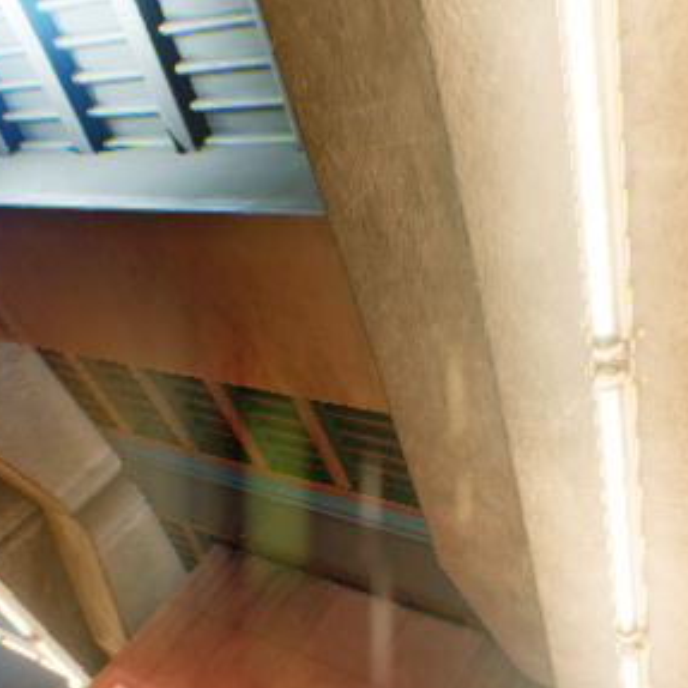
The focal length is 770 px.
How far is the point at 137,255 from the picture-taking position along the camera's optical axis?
339 inches

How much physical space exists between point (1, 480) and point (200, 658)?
18.6 ft

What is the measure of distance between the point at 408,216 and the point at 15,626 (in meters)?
28.5

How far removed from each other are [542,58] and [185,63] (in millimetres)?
6299

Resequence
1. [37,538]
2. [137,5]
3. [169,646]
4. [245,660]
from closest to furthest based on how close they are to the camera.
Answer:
[137,5] → [245,660] → [169,646] → [37,538]

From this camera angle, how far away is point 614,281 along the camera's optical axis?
3.66 metres

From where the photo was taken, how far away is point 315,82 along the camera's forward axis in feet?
16.1

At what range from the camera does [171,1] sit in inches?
340

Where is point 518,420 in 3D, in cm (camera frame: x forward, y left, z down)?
(458, -107, 49)

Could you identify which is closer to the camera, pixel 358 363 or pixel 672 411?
pixel 672 411

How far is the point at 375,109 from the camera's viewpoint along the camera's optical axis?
15.6 ft

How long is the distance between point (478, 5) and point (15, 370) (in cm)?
1264

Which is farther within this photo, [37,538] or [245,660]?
[37,538]

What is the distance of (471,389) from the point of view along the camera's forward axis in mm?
5591

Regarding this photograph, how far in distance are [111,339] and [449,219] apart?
6.28 m

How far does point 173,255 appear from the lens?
8246mm

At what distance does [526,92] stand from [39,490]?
13.7 m

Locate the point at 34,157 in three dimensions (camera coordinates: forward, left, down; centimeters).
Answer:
(1097, 387, -222)

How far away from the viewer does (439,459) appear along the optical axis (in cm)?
627

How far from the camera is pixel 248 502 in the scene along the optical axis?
53.0 feet

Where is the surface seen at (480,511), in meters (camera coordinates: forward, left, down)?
(6.36, -1.18, 1.46)

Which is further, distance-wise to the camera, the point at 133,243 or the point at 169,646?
the point at 169,646

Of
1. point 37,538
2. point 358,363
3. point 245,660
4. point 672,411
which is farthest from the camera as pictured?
point 37,538
